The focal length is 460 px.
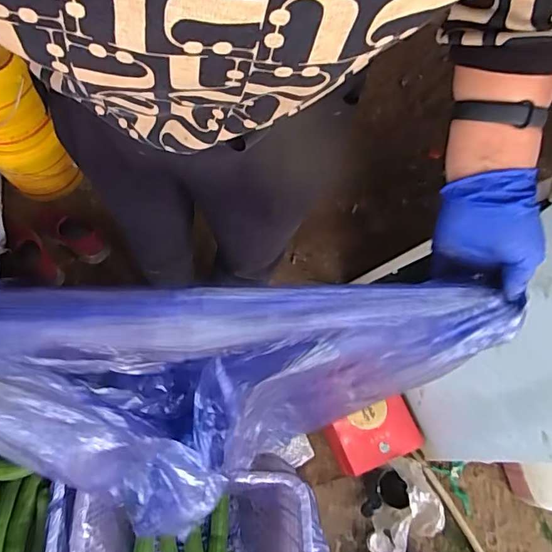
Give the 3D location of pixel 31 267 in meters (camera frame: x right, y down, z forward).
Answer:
(-0.645, -0.025, 1.139)

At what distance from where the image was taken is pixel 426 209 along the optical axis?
139.1 centimetres

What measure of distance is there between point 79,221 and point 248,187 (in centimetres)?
87.5

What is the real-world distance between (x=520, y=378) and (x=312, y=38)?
0.72 meters

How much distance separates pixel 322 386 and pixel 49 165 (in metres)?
1.00

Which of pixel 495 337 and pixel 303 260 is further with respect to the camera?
pixel 303 260

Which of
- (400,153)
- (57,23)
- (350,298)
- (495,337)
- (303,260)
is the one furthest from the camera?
(400,153)

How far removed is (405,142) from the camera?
4.972 ft

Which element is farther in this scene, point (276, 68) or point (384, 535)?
point (384, 535)

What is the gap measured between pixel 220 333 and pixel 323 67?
0.25 metres

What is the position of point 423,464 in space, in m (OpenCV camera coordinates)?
(0.341, 0.445, 1.188)

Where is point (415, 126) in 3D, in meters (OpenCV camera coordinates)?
(0.433, -0.480, 1.522)

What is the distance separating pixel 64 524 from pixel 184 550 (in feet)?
1.15

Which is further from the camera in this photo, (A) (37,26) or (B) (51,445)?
(B) (51,445)

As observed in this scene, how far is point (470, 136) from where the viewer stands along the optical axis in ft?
1.34

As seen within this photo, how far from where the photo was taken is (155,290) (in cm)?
39.9

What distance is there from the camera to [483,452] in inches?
37.29

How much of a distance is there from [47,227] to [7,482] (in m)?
0.73

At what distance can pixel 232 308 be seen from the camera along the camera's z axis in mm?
410

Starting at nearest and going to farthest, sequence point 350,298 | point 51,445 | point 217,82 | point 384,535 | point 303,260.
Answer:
point 217,82 → point 350,298 → point 51,445 → point 384,535 → point 303,260

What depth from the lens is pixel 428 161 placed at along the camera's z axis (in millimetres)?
1471

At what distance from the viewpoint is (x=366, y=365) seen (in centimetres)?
52.1

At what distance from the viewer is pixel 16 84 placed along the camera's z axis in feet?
3.01
